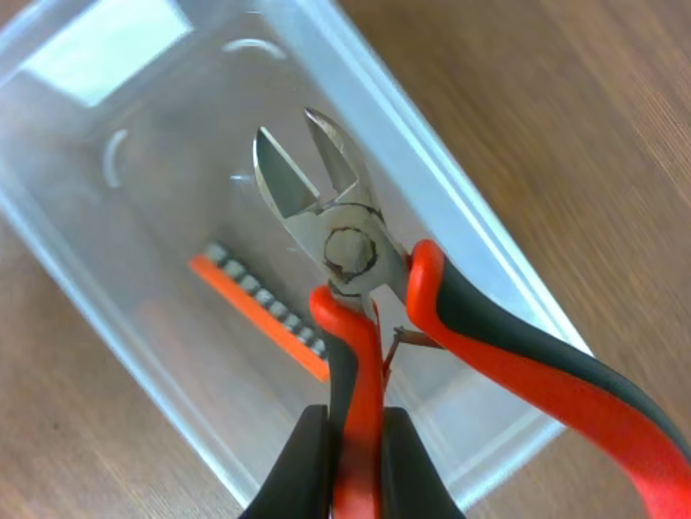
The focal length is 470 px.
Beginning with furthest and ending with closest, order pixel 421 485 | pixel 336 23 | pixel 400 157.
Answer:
pixel 400 157 > pixel 336 23 > pixel 421 485

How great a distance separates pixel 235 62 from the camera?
0.32 metres

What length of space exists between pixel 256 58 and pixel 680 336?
1.190 ft

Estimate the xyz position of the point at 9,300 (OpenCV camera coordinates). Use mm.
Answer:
(-236, 29, 329)

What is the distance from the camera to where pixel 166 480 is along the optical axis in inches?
13.10

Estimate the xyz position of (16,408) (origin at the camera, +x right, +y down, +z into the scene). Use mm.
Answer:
(-233, 106, 331)

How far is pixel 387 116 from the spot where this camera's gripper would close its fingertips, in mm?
178

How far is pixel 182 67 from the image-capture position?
32.4 centimetres

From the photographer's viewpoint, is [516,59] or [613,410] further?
[516,59]

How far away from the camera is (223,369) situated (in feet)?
1.08

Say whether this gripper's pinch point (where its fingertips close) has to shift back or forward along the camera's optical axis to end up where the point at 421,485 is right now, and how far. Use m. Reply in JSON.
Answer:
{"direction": "back", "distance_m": 0.032}

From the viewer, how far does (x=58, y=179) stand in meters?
0.33

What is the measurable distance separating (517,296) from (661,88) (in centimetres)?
18.2

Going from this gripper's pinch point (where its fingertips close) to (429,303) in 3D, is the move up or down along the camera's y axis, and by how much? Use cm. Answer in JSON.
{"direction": "up", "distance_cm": 2.7}

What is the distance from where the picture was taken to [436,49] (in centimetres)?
32.7

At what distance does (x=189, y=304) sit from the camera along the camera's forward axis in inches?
12.94

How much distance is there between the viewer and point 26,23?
9.10 inches

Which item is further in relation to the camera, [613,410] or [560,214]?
[560,214]

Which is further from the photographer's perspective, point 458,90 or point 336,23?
point 458,90

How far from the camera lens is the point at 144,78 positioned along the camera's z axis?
12.75 inches

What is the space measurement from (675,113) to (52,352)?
47.6cm

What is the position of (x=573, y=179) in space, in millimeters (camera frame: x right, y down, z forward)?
(163, -57, 330)

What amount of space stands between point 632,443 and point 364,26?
0.32m

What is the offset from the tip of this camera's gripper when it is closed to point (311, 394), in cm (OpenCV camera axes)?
(-2.5, 6.1, 23.6)

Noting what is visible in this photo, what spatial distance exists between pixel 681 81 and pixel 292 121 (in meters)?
0.28

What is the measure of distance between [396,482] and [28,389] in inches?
14.10

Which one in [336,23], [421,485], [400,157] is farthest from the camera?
[400,157]
